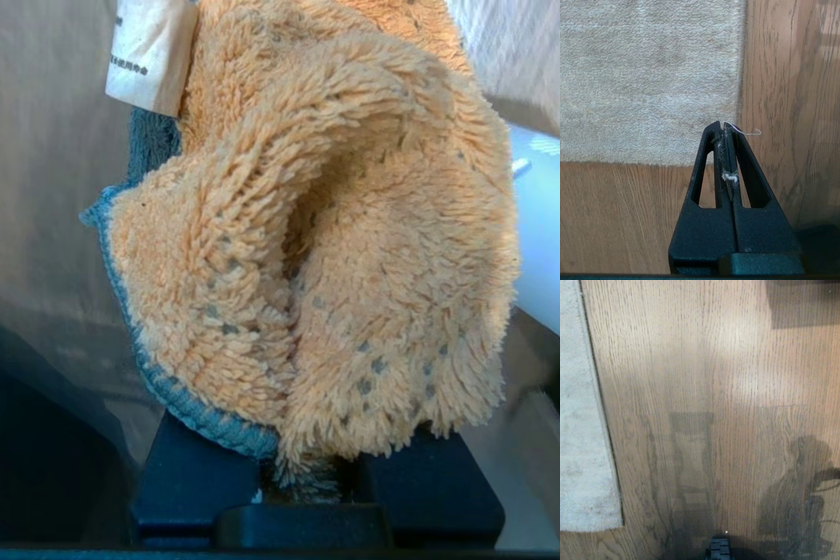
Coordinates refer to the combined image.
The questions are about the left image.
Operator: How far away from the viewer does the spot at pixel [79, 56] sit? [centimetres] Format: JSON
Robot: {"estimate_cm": 34.8}
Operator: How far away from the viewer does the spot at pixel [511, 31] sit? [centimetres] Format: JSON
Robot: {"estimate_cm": 34.6}
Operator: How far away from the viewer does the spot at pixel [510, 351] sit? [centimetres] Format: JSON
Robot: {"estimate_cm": 47.9}
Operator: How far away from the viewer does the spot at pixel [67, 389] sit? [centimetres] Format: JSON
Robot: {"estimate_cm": 49.9}
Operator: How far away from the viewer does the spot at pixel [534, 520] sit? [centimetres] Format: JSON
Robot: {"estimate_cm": 61.5}
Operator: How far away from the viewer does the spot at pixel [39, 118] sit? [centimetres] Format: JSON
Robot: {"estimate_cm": 36.9}
